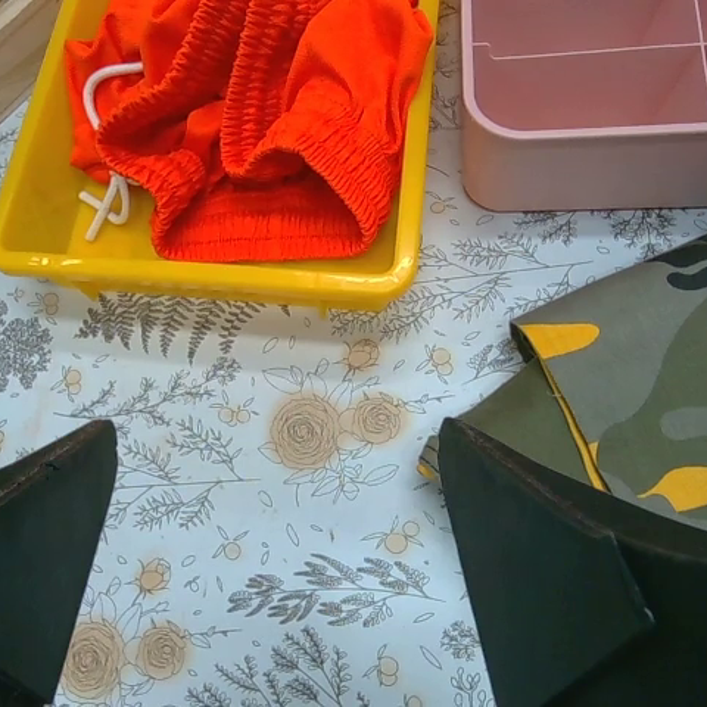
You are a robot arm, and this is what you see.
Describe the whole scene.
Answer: A yellow plastic tray holding a bright orange-red garment with a white drawstring sits at the top left of a white surface printed with flowers and leaves. A pink divided container is at the top right, with a folded camouflage-patterned fabric item below it. Two dark gripper fingers reach in from the lower left and right.
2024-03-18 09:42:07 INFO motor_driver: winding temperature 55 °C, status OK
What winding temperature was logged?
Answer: 55 °C
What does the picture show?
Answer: It shows a gripper over a floral-patterned surface with an orange-red garment in a yellow tray, a pink divided container and a folded camouflage fabric item.
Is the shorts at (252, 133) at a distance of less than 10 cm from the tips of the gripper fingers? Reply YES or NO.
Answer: NO
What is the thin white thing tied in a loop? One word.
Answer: Drawstring
